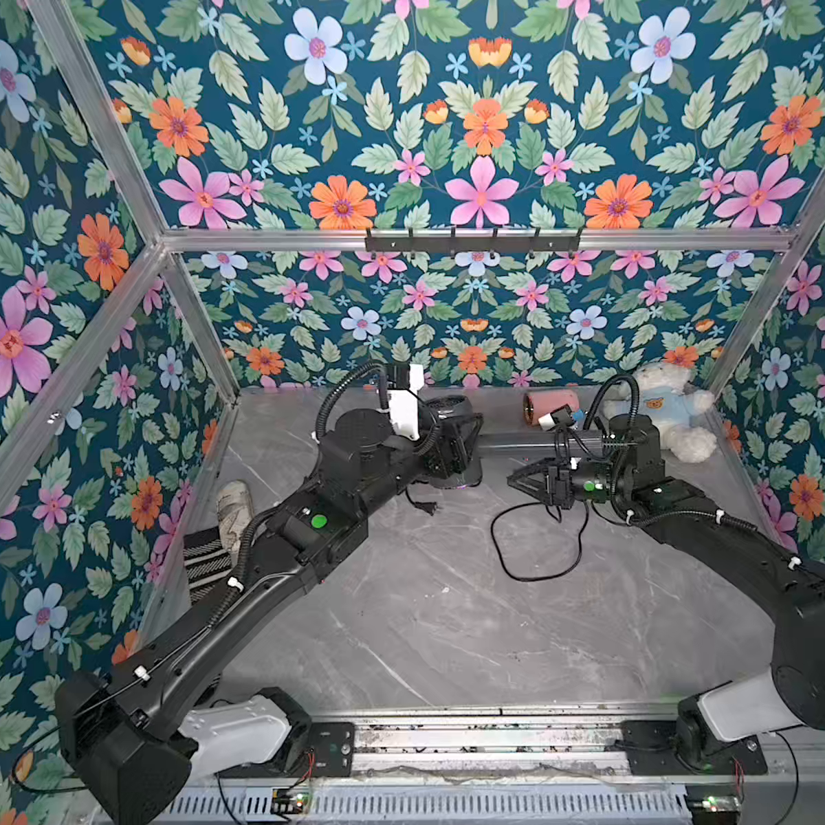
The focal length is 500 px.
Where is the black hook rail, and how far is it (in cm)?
(454, 243), 93.4 cm
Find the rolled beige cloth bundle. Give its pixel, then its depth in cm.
(234, 501), 99.1 cm
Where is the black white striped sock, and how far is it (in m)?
(197, 553), 0.950 m
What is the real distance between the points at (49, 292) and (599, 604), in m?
0.995
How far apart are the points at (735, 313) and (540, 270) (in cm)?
45.1
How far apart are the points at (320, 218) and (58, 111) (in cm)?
39.4
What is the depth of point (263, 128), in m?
0.814
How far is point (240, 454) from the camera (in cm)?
111.1
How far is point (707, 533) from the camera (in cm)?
56.8
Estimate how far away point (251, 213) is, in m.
0.920
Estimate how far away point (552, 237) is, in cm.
94.4
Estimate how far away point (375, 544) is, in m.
0.975
